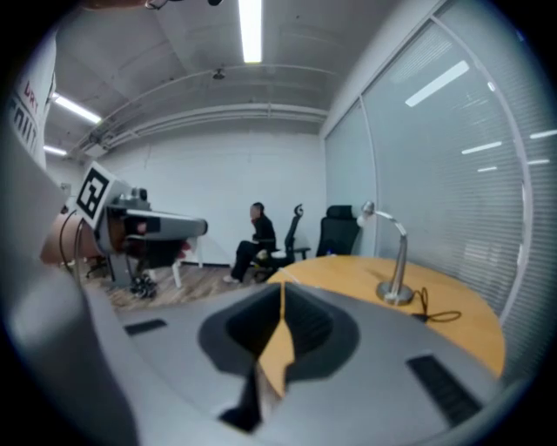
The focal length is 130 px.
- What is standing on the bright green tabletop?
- The tabletop is yellowish wood, not green; a desk lamp stands on it.
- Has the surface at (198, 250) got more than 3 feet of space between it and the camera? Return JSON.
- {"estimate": true}
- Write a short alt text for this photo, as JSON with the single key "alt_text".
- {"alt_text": "Fisheye view past a grey gripper of an office with a wooden table, a desk lamp and a seated person"}
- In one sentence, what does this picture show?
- A wide-angle view from a gripper shows an office with a curved wooden table holding a silver desk lamp, frosted glass panels on the right, and a person in dark clothes sitting near the far white wall.
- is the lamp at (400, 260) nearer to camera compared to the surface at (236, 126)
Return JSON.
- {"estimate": true}
